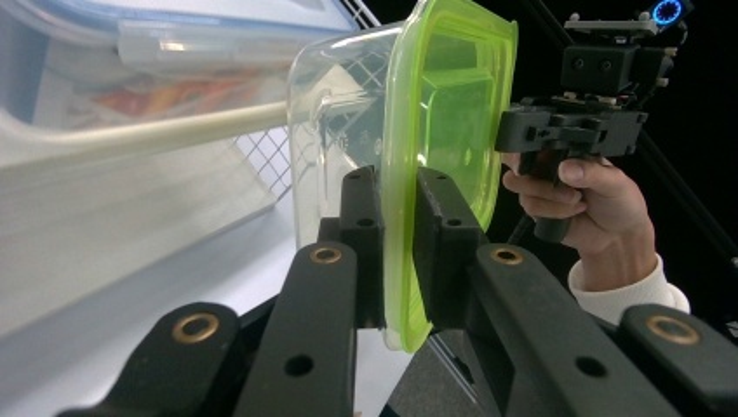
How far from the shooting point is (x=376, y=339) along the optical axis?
1.582 feet

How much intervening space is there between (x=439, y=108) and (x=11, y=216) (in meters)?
0.330

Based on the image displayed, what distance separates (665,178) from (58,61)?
129.8cm

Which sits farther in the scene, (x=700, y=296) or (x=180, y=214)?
(x=700, y=296)

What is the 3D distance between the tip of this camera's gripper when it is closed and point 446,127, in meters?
0.090

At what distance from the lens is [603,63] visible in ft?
0.820

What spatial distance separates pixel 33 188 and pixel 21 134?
21.5 cm

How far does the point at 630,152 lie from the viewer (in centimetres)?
25.0

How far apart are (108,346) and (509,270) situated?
336 mm

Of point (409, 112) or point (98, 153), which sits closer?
point (409, 112)

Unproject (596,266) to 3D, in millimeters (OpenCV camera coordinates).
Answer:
(192, 49, 317)

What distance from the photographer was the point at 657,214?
1.078 metres

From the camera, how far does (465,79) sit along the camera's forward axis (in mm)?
182

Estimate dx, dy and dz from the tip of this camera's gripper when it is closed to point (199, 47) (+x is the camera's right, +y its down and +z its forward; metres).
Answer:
(-0.074, -0.061, 0.046)

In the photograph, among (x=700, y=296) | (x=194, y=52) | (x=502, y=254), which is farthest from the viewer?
(x=700, y=296)

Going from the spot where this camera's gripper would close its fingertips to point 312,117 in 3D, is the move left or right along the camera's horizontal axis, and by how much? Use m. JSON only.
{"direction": "left", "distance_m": 0.028}

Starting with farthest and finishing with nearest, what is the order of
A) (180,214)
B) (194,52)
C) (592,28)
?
(180,214) → (592,28) → (194,52)

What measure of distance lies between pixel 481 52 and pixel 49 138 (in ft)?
0.625

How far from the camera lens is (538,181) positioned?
27.2 cm

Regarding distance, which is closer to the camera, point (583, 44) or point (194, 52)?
point (194, 52)

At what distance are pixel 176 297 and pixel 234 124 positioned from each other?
0.670 feet

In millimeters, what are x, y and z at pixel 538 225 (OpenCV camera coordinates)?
(133, 13, 296)

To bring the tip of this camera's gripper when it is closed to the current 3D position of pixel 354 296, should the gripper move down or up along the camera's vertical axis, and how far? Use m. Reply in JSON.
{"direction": "down", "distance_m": 0.020}

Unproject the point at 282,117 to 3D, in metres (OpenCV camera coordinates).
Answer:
(-0.062, -0.065, 0.269)

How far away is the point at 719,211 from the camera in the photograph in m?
0.990

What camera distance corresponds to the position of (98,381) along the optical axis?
28.0 cm

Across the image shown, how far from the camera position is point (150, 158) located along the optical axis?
0.390 metres
